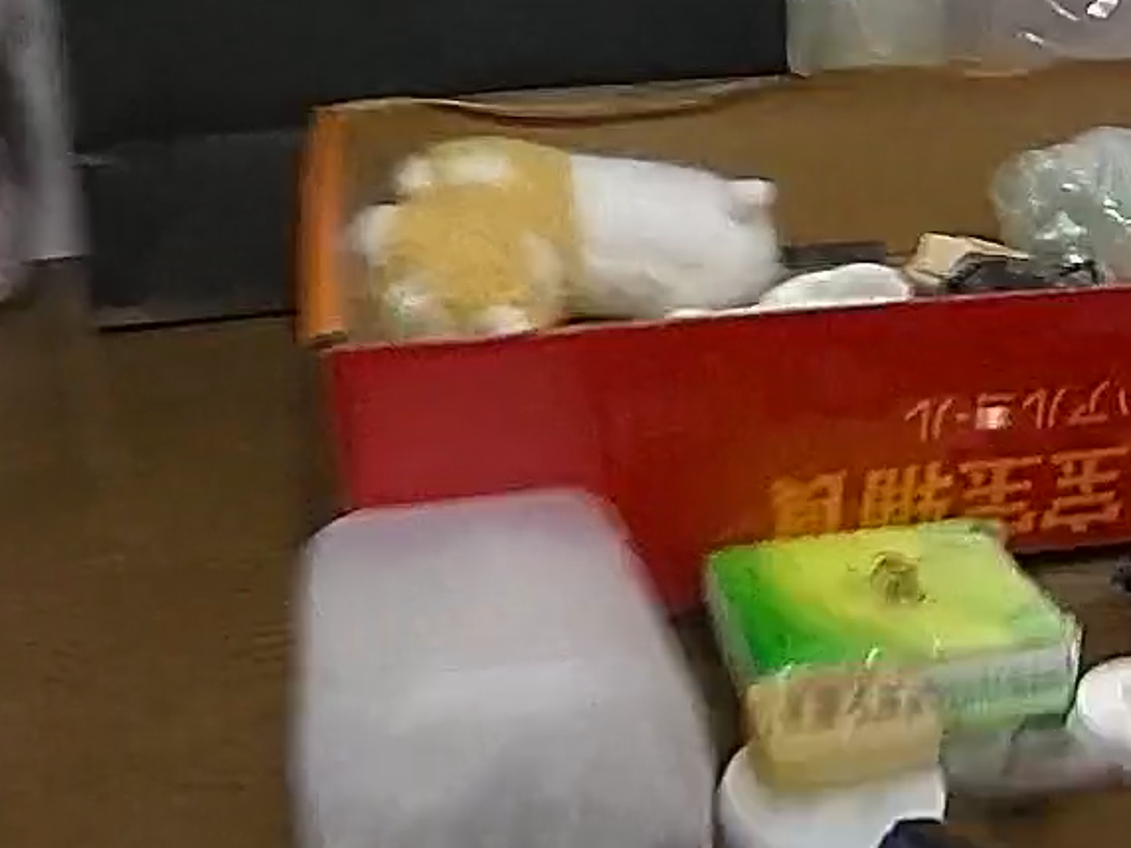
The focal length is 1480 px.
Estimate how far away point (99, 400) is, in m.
0.46
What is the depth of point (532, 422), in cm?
28.8
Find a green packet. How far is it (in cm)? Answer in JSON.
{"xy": [932, 597], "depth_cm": 27.9}
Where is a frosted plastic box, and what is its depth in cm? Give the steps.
Position in the image: (503, 767)
Opposite edges: (294, 744), (694, 698)
Apparent span = √((694 - 294)² + (744 - 698)²) = 403 px
True span ≈ 6.4 cm
Distance from the camera = focal length × true span / apparent span = 1480 × 6.4 / 403 = 23.5 cm
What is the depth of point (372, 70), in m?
0.49
